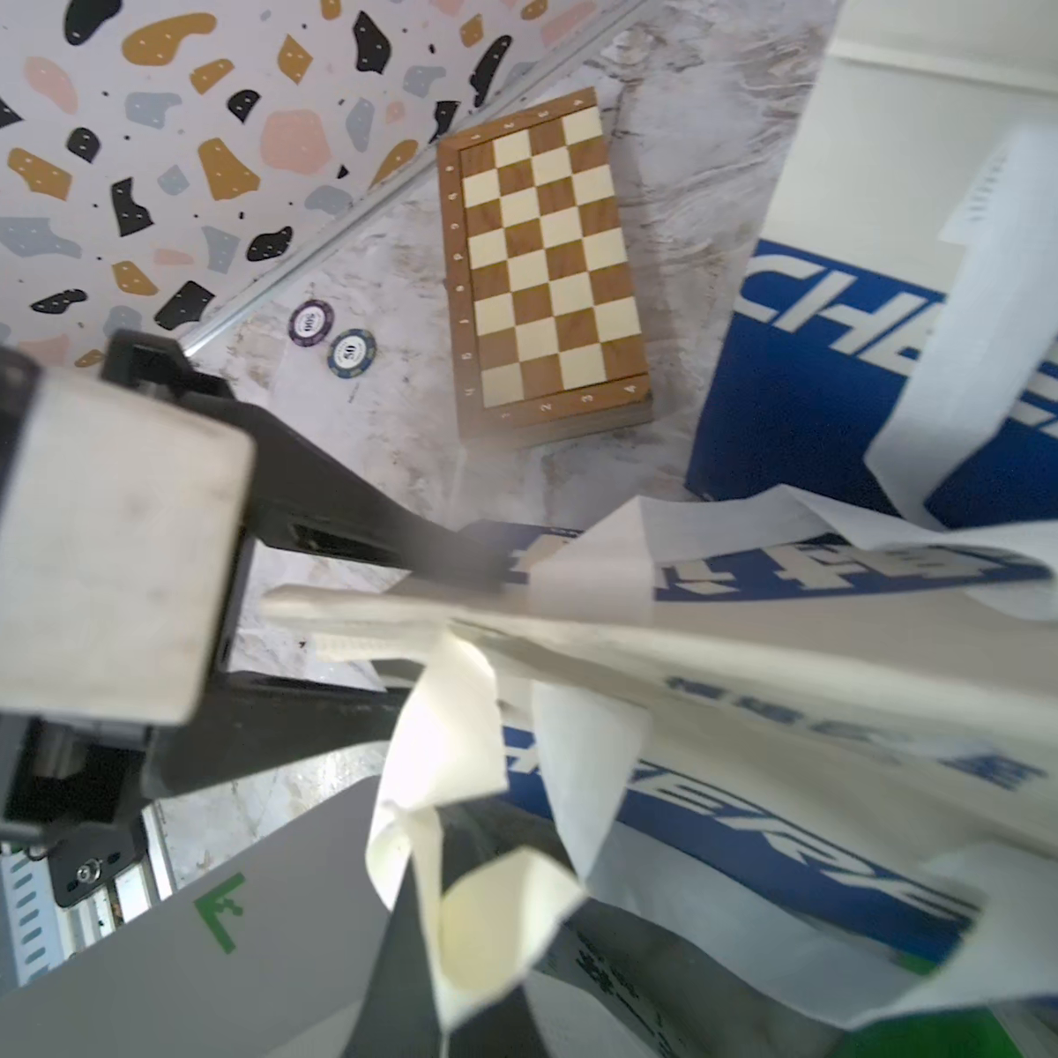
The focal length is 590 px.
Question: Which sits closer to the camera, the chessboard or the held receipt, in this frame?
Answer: The held receipt.

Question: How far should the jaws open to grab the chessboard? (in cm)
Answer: ~12cm.

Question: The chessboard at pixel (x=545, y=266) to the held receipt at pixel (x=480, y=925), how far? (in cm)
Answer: ~39cm.

